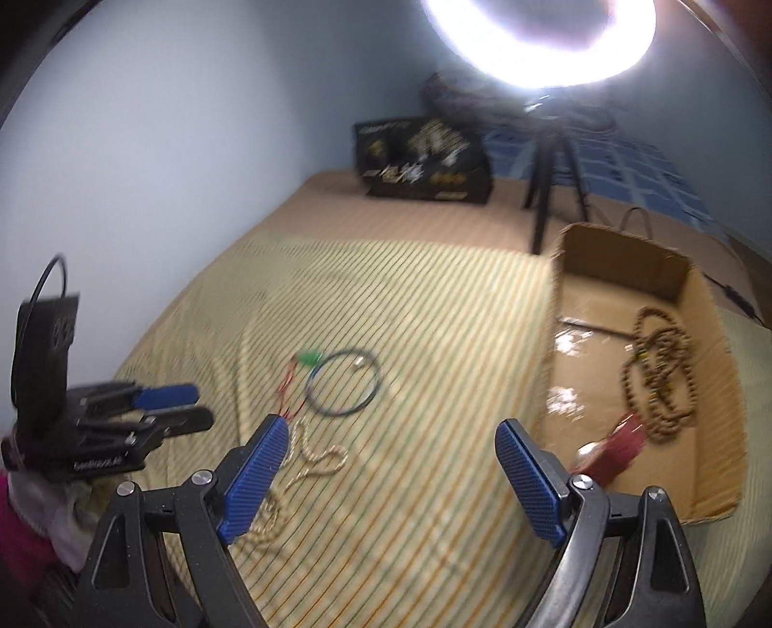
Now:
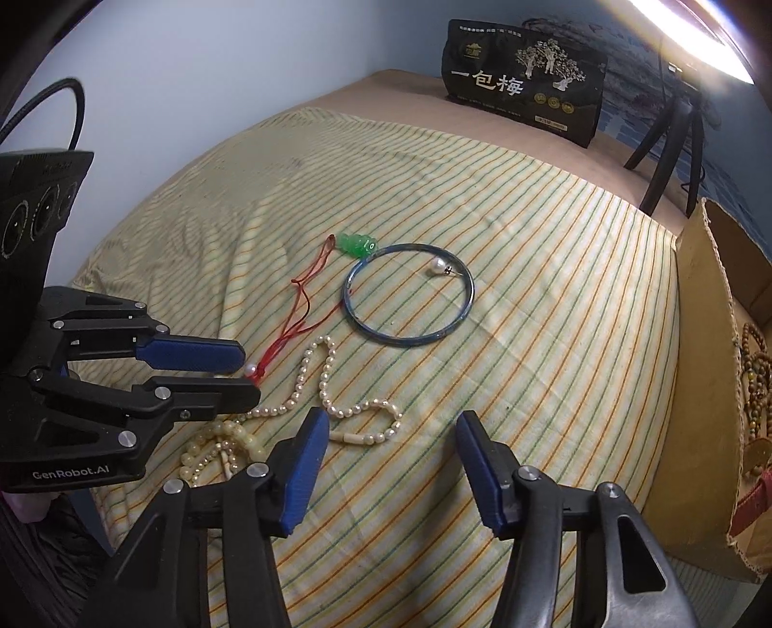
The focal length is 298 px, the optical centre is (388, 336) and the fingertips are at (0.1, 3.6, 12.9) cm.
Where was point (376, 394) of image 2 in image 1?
[332, 445]
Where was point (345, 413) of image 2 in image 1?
[317, 459]
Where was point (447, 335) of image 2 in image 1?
[367, 404]
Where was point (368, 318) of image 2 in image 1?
[323, 403]
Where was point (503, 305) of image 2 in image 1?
[400, 377]
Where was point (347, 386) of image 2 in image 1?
[316, 445]
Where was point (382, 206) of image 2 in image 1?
[324, 324]
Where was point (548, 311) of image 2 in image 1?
[432, 372]
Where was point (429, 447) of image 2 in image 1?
[363, 467]
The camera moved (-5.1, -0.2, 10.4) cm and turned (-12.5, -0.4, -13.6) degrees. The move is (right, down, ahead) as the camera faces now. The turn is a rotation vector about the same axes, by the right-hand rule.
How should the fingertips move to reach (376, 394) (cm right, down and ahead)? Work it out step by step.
Same point in image 1: (332, 445)
Lens distortion: too large to triangulate
Estimated depth ≈ 13.2 cm
Right of the camera = (x − centre x) × depth / focal length = (376 − 388) × 13.2 / 298 = -0.5 cm
Down from the camera = (y − centre y) × depth / focal length = (394 − 336) × 13.2 / 298 = 2.6 cm
Offset = (right, down, depth) − fingertips = (-0.5, 2.6, 13.2) − (0.1, 3.6, 12.9) = (-0.6, -1.0, 0.3) cm
If I closed now, would that point be between the fingertips? maybe
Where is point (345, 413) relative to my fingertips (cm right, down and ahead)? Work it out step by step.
Same point in image 1: (317, 459)
Lens distortion: too large to triangulate
Estimated depth ≈ 12.9 cm
Right of the camera ≈ -1.9 cm
Down from the camera ≈ 3.5 cm
Offset = (right, down, depth) − fingertips = (-1.9, 3.5, 12.9) − (0.1, 3.6, 12.9) = (-2.0, -0.1, 0.0) cm
If I closed now, would that point be between the fingertips? maybe
